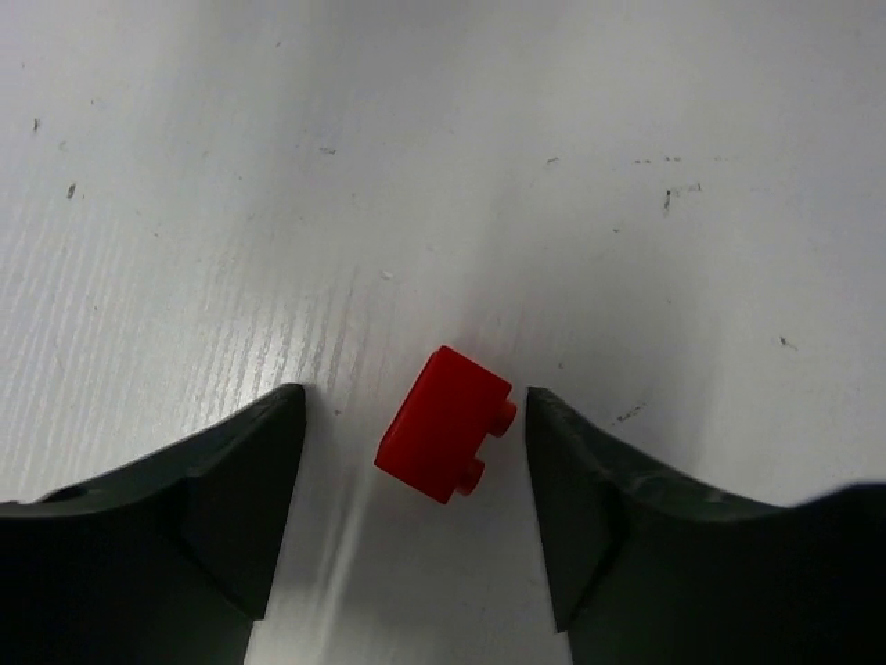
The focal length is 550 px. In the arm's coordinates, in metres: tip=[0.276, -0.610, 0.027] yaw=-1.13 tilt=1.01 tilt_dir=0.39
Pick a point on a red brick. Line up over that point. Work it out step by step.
Red brick: pixel (446, 444)
Spot straight below the gripper: (413, 399)
Offset right in the image ≈ 0.007 m
Offset up in the image ≈ -0.010 m
Image right, in the arm's axes = (cos(yaw), sin(yaw)) = (cos(-1.13), sin(-1.13)) = (0.427, -0.904)
Image up, in the arm's axes = (-sin(yaw), cos(yaw)) = (0.904, 0.427)
Move = offset right · image right + offset up · image up = 0.007 · (0.427, -0.904) + (-0.010) · (0.904, 0.427) = (-0.006, -0.011) m
Target = tip + move = (0.276, -0.610) + (-0.006, -0.011) = (0.270, -0.621) m
Distance to move = √((-0.006)² + (-0.011)²) = 0.013 m
Lined up already (within 0.02 m)? 0.013 < 0.02, so yes
